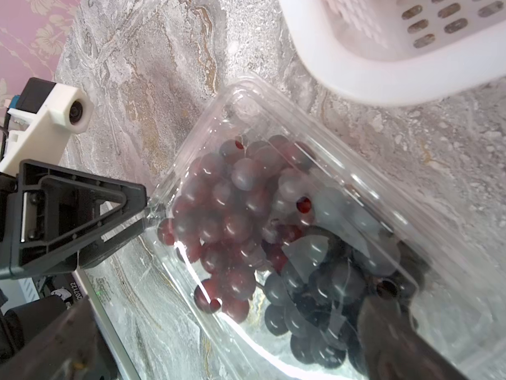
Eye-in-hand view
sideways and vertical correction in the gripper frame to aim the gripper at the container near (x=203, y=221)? 12 mm left / 25 mm down.
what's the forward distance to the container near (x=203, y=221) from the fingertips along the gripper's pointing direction 78 mm.
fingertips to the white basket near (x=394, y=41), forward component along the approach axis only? 129 mm.
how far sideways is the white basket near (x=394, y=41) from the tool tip 109 mm right.
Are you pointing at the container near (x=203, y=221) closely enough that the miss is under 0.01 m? No.
